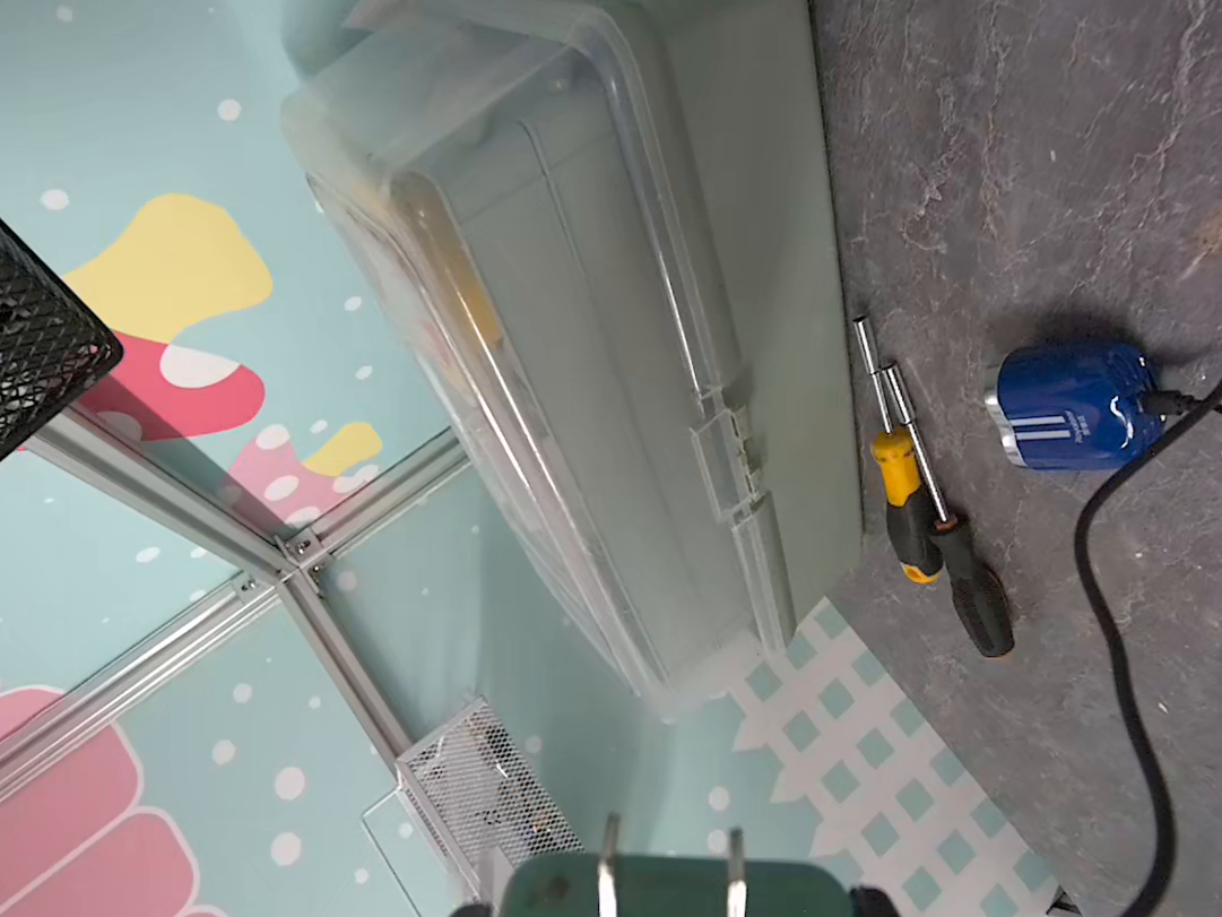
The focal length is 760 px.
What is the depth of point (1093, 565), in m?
0.413
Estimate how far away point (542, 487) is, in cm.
40.7
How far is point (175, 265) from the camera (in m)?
0.468
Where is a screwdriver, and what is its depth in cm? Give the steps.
Location: (893, 448)
Endpoints: (879, 363), (922, 584)
Span in the image = √((922 - 879)² + (584 - 363)²) = 225 px
True span ≈ 14.4 cm
Depth = focal length × true span / span in the image = 760 × 14.4 / 225 = 48.6 cm
